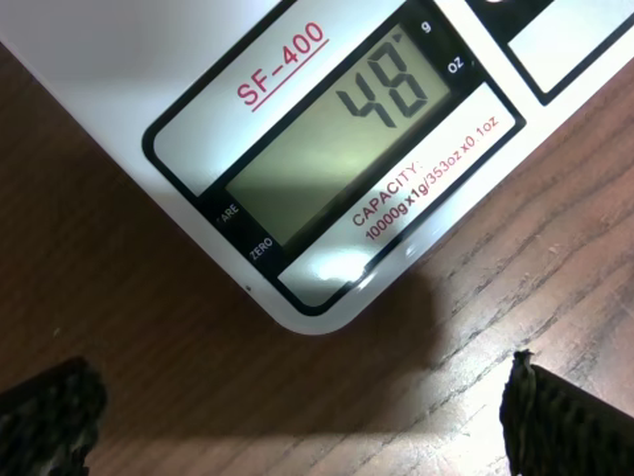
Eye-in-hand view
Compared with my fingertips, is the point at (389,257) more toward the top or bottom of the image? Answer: Top.
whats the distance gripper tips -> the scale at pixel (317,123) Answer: 5.9cm.
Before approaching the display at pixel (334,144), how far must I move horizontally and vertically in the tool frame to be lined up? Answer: Right 0.7cm, up 4.9cm.
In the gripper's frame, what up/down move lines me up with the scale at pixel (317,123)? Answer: Up 5.3cm.
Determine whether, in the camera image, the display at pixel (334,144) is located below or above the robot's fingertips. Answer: Above.
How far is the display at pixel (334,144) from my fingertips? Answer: 5.5cm.
